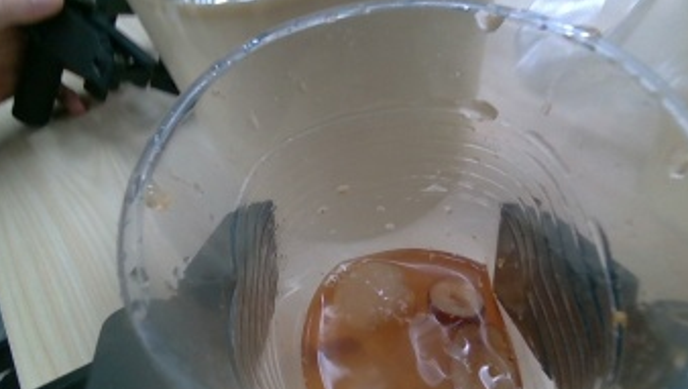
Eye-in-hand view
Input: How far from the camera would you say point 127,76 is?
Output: approximately 27.2 cm
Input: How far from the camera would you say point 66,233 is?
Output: approximately 25.9 cm
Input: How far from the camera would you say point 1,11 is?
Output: approximately 24.4 cm
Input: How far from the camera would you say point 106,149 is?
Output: approximately 30.5 cm
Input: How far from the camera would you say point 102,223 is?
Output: approximately 25.9 cm
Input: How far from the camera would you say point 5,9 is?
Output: approximately 24.4 cm
